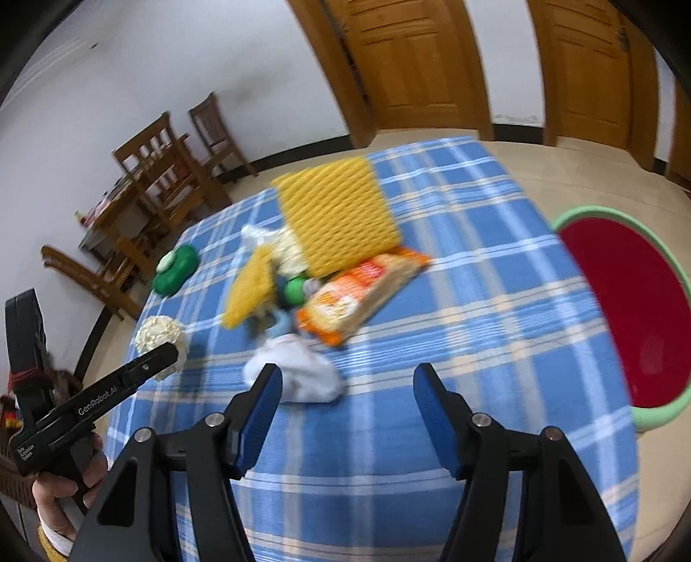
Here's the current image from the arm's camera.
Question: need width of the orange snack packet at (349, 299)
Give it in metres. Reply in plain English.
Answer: I'd estimate 0.037 m.

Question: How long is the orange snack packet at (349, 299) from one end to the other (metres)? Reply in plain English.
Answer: My estimate is 0.097 m.

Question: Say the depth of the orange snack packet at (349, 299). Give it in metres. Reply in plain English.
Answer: It's about 0.183 m away.

